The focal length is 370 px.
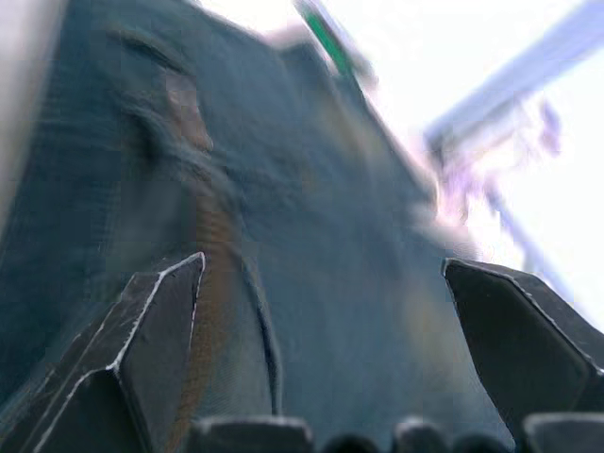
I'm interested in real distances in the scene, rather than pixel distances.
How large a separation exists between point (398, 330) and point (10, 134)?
26.9cm

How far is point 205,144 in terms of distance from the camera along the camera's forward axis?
0.248 m

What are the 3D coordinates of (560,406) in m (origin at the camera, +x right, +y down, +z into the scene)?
(0.044, 0.031, 0.063)

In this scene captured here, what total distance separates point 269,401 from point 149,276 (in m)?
0.130

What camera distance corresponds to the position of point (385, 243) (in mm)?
350

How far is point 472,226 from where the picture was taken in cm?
58.0

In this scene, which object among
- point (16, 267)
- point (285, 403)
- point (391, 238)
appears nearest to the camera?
point (16, 267)

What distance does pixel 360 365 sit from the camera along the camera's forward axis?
0.775ft

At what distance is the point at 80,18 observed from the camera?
0.235 meters

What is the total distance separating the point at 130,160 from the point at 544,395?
0.204 m

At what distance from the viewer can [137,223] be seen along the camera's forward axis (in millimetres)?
185

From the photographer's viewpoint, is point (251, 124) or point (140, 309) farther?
point (251, 124)

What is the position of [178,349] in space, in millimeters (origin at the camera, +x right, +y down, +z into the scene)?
(-28, 27, 82)

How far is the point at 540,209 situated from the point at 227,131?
0.733 meters

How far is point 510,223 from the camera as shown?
0.794 meters

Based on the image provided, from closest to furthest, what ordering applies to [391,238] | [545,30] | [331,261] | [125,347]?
[125,347]
[331,261]
[391,238]
[545,30]

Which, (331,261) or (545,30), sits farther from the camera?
(545,30)

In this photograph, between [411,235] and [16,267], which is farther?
[411,235]

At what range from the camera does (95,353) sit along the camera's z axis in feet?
0.195

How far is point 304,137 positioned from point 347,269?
0.146 metres

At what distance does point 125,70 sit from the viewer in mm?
232

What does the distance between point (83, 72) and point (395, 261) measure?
27.9 centimetres

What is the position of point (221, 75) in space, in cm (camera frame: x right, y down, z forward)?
(-7.2, -13.1, 31.9)
